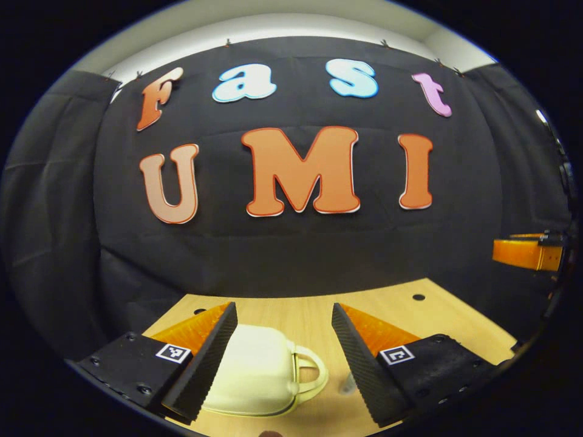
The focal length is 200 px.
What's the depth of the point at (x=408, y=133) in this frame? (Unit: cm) 56.0 centimeters.
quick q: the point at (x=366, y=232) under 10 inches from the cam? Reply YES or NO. NO.
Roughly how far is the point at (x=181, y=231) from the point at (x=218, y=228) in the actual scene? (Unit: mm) 173 millimeters.
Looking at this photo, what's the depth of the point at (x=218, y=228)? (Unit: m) 0.679 meters.
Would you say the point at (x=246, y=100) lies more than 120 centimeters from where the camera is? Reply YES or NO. NO.
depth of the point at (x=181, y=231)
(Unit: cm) 68.6 centimeters.
